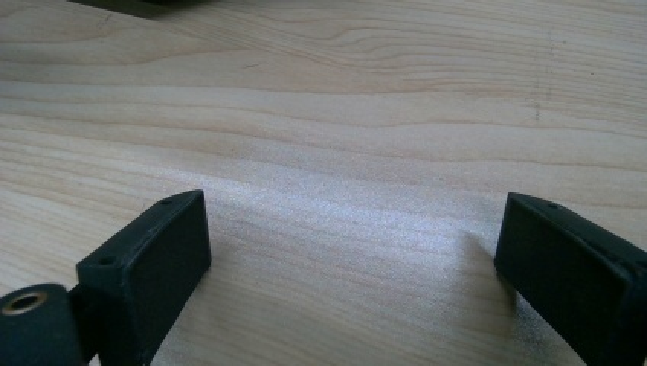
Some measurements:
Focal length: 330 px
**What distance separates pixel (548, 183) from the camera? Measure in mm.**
Around 143mm.

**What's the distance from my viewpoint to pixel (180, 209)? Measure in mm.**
82mm from the camera.

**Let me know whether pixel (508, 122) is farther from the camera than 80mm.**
yes

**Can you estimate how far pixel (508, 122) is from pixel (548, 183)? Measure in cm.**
Approximately 3.4cm.

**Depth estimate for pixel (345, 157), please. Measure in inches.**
Roughly 6.0in.

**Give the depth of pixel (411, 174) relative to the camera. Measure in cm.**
14.7cm, roughly.

